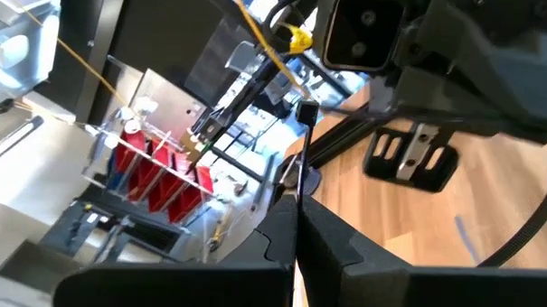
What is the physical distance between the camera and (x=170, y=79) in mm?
3659

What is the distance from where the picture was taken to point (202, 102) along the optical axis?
3.754 metres

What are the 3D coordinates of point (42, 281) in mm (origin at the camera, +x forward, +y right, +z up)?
(3299, -2676, -1484)

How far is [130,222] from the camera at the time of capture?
10.756 feet

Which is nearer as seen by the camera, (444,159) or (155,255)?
(444,159)

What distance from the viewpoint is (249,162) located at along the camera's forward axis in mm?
3800

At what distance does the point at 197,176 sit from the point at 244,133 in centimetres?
87.9

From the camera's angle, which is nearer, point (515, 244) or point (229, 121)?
point (515, 244)

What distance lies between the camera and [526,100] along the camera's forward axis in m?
0.101

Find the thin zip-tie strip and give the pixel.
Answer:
[303, 159]

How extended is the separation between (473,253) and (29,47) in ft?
14.005

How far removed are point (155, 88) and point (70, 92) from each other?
121.9 centimetres

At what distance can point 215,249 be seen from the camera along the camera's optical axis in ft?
11.254

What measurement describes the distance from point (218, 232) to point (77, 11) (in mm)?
3059

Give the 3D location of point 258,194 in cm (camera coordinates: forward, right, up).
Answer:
(335.3, -17.9, -47.2)

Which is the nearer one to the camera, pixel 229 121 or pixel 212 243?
pixel 229 121

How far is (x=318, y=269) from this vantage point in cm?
7.4

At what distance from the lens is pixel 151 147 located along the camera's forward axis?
379.9 centimetres
